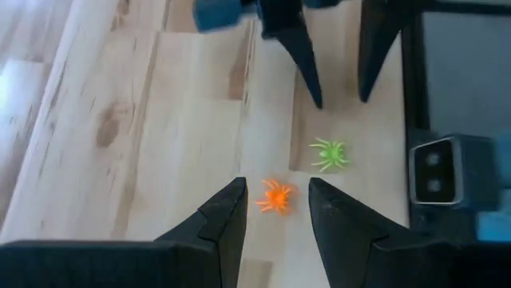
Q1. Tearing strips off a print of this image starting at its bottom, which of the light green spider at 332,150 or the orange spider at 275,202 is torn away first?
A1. The orange spider.

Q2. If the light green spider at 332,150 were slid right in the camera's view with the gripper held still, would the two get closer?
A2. No.

